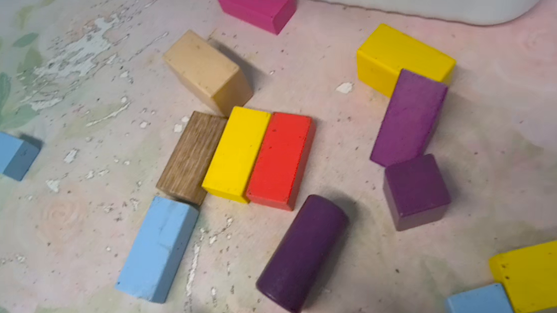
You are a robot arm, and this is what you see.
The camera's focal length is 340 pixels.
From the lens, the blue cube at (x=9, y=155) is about 10in away.
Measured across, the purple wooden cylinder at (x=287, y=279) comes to 1in.
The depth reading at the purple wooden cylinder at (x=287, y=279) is 7in.
